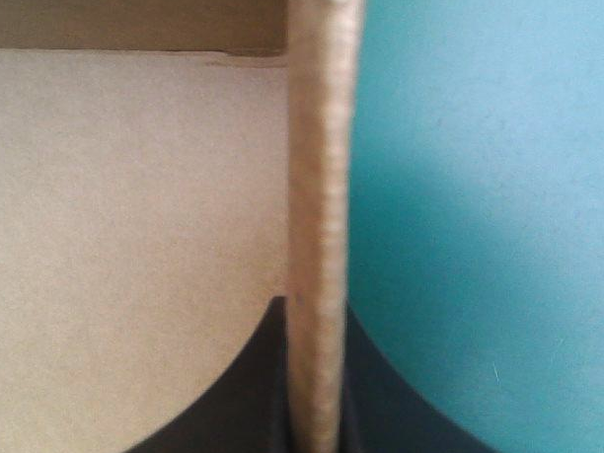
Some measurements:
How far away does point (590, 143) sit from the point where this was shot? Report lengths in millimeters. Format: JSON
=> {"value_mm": 234}
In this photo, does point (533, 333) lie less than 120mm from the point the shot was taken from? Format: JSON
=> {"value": false}
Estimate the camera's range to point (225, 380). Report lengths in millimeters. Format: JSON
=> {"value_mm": 83}
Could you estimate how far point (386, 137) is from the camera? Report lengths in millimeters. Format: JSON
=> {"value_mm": 269}
